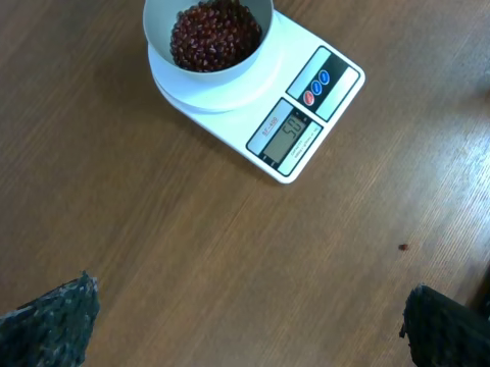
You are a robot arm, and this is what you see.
Follow the gripper's pointing line: does it get within 1 cm of the white scale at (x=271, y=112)? Answer in JSON.

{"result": false}

How far in front of the end effector tip, along its axis, is the white scale (centimeters)? A rough figure will do. Answer in JSON.

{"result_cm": 28}

